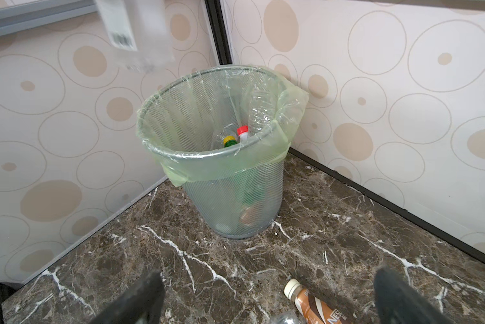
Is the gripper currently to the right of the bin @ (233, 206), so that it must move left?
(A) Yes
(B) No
(A)

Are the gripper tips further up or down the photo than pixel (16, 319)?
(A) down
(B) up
(B)

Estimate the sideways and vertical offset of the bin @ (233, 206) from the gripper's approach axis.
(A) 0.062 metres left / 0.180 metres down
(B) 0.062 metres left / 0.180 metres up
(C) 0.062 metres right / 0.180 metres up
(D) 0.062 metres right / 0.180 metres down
(A)

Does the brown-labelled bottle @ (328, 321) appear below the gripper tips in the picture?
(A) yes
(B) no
(A)

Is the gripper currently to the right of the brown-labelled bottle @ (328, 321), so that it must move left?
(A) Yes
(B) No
(B)

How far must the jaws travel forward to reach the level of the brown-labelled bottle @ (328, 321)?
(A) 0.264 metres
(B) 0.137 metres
(B)

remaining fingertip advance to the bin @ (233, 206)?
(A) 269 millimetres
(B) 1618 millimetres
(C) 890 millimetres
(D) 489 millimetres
(A)

